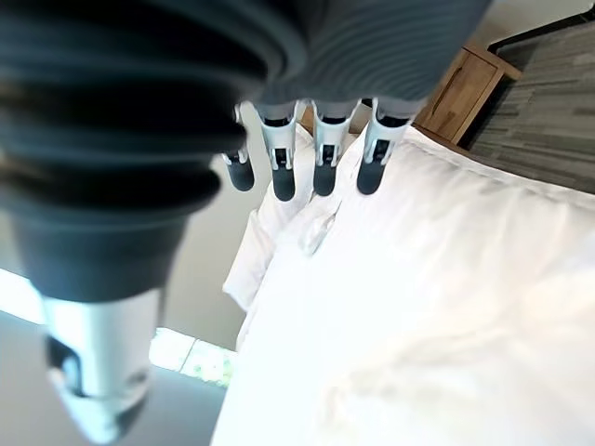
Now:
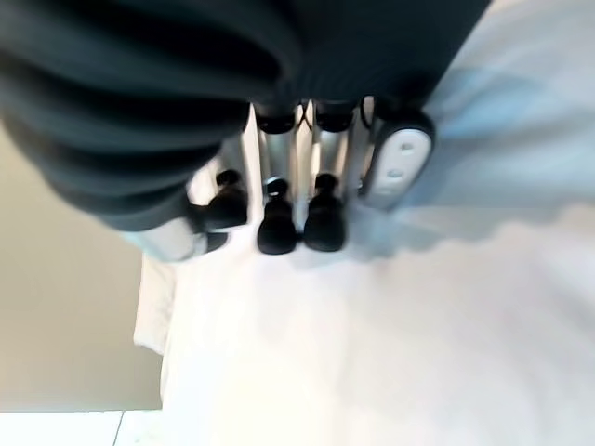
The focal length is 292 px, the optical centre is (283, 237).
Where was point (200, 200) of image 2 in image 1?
[481, 390]
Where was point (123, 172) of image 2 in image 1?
on the gripper
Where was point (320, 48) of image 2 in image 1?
on the gripper
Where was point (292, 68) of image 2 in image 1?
on the gripper
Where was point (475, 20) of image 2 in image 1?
on the gripper
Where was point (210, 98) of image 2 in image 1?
on the gripper
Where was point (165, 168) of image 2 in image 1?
on the gripper
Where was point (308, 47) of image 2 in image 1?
on the gripper
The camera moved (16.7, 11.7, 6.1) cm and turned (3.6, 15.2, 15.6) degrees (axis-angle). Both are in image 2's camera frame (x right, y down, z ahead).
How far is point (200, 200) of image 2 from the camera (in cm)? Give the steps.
Same point in image 1: (481, 390)
Lens distortion: small
With the camera's turn undone = (481, 390) rotated by (-3.6, -15.2, -15.6) degrees = (418, 347)
Shift in x = 418 - 200 = 218 px
Pixels from centre = 418 - 283 = 135 px
Depth = (focal length * move right - pixels from centre * move ahead) / shift = (292 * 16.7 - 135 * 6.1) / 218 = (4876.4 - 823.5) / 218 = 4052.9 / 218 = 18.6 cm
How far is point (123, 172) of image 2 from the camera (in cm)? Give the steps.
Same point in image 1: it moves with the camera, so can't triangulate
Depth by eye: about 6.5 cm
